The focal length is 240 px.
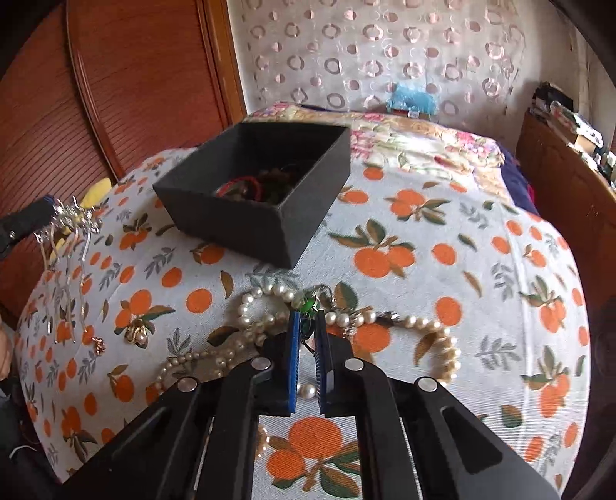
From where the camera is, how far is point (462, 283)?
0.142 meters

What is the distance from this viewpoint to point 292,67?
59.77 inches

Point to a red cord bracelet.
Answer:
(240, 184)

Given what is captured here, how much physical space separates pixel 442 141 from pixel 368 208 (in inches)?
41.77

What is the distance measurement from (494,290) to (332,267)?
12.6cm

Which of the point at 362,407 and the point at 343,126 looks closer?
the point at 362,407

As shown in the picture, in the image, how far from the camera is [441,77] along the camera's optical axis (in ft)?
3.833

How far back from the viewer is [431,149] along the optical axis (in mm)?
842

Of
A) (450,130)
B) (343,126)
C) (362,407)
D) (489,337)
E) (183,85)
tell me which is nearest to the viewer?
(362,407)

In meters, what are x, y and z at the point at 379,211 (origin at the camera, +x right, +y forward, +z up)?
(0.062, 0.193, 0.041)

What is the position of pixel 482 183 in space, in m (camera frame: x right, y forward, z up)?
(0.660, 0.679, 0.286)

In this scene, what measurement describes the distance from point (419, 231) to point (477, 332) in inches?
3.59

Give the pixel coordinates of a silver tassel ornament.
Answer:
(71, 230)

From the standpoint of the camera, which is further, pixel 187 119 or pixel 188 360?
pixel 187 119

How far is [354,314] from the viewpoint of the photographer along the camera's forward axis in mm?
137

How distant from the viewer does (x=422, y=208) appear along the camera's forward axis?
19.1cm

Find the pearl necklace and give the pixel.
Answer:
(442,338)

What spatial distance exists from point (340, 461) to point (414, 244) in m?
0.155

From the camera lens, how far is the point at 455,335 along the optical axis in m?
0.121

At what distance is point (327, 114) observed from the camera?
1136 mm

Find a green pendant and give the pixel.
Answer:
[309,304]
